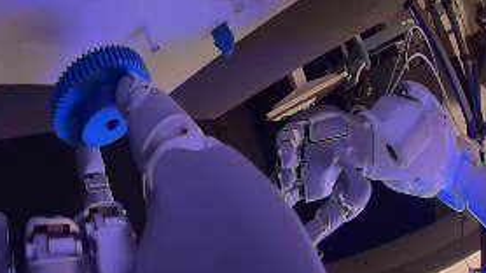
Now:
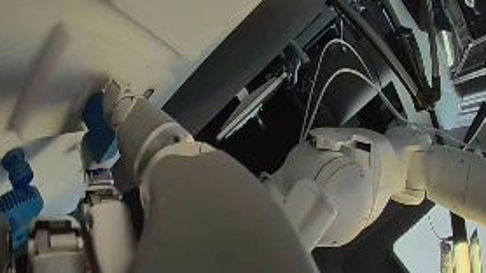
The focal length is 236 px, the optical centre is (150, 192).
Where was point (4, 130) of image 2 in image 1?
out of view
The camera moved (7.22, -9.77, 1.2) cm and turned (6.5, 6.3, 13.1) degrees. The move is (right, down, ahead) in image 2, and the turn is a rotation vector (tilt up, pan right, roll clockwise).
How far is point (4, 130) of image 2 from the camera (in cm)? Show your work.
In image 1: out of view, so can't triangulate
Estimated depth ≈ 10.2 cm
